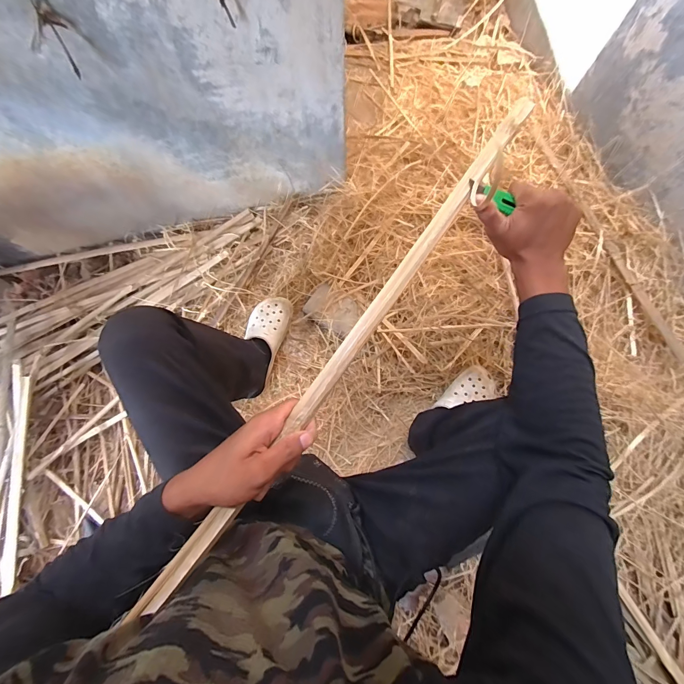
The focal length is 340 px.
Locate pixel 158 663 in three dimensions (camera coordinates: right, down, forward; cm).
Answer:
(-11.9, 20.9, 21.9)

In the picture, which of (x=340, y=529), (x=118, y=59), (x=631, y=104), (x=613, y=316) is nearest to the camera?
(x=340, y=529)

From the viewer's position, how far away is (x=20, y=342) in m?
0.878

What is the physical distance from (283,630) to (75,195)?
965 millimetres

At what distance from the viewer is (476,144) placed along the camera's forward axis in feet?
3.218

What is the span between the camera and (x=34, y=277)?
0.957 meters

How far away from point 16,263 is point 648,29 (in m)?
1.702

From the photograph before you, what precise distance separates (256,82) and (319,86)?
0.120 metres

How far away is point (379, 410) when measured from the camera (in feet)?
2.786

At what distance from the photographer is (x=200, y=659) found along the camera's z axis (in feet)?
0.757

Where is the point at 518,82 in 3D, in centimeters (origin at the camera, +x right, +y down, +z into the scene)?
(55.2, -81.0, 105.3)

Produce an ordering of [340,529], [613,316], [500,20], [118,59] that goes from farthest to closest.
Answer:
[500,20] > [613,316] > [118,59] > [340,529]

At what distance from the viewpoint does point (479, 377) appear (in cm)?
79.0

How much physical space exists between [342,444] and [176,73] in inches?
32.56

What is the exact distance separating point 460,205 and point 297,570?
1.319 feet

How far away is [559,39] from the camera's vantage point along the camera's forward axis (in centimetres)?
102.1

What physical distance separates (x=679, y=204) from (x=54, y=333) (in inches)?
61.58

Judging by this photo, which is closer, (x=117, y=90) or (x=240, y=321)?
(x=117, y=90)

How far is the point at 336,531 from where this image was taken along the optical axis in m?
0.468

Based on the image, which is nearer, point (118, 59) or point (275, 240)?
point (118, 59)

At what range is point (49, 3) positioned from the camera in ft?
1.546

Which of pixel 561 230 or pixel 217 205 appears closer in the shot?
pixel 561 230

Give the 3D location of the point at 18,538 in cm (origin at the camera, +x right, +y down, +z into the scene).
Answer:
(-75.9, 46.1, 79.0)
